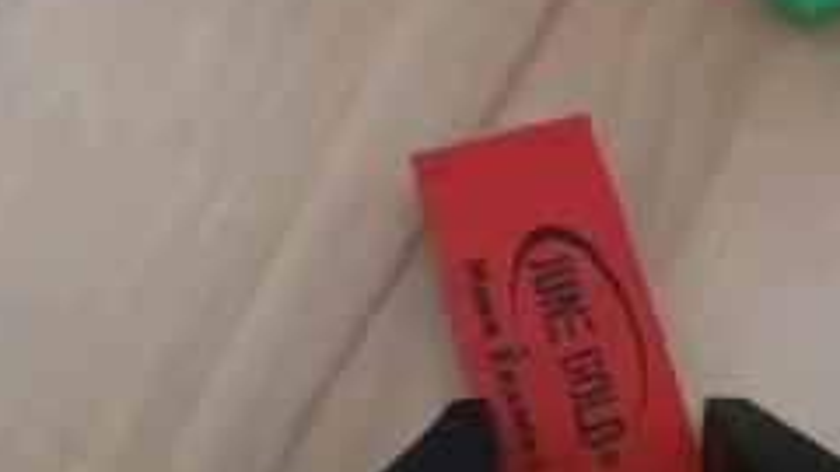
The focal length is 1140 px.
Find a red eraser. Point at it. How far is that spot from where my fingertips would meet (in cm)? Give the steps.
Where the fingertips would meet: pixel (596, 443), depth: about 10.9 cm
Red eraser: pixel (554, 319), depth: about 11.3 cm
Forward = object depth - fingertip depth = 11.3 - 10.9 = 0.4 cm
Right of the fingertips: about -0.4 cm
Down from the fingertips: about -1.1 cm
Straight-line distance = sqrt(forward^2 + right^2 + down^2) = sqrt(0.4^2 + (-0.4)^2 + (-1.1)^2) = 1.2 cm
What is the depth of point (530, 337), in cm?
11.3
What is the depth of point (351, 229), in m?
0.13
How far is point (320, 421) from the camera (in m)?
0.12
